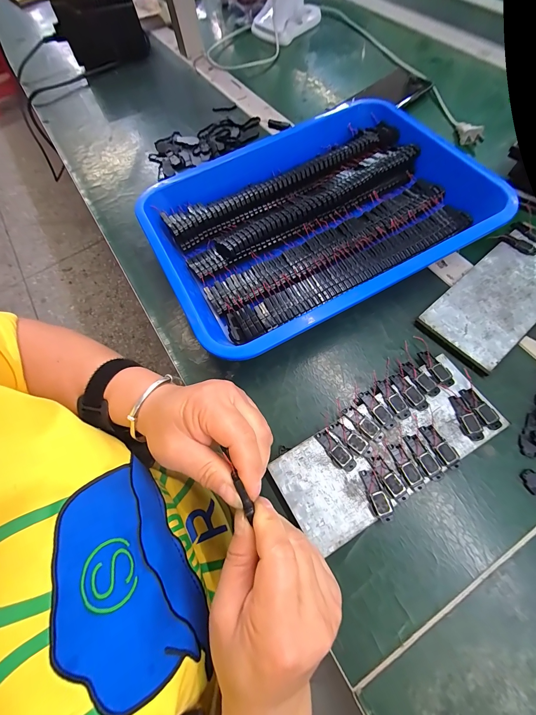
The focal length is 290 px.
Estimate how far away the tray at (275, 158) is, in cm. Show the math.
Edge pixels: (195, 338), (505, 182)
Real size ~ 40.3 cm
Size in pixels = sqrt((505 - 195)**2 + (338 - 182)**2) = 347 px
Distance = focal length * real size / size in pixels = 290 * 40.3 / 347 = 33.7 cm
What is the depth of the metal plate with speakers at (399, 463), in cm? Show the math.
Edge pixels: (293, 516), (471, 380)
Real size ~ 19.3 cm
Size in pixels = sqrt((471 - 293)**2 + (516 - 380)**2) = 224 px
Distance = focal length * real size / size in pixels = 290 * 19.3 / 224 = 25.0 cm
